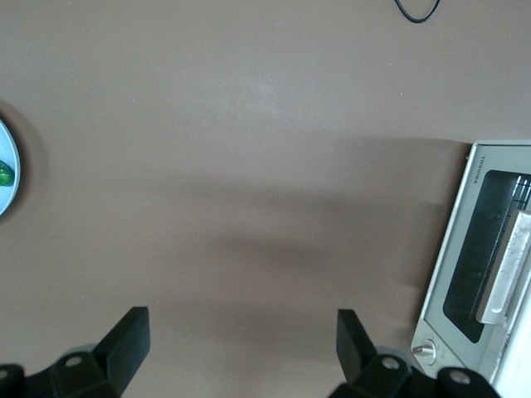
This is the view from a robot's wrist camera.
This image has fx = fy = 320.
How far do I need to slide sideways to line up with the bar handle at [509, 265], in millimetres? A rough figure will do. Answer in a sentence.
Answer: The sideways correction needed to align the end effector with the bar handle at [509, 265] is 270 mm right.
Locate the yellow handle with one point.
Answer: This image doesn't seem to have a yellow handle in it.
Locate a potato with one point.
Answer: This image doesn't seem to have a potato in it.
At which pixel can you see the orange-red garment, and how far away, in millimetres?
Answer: This photo doesn't show any orange-red garment.
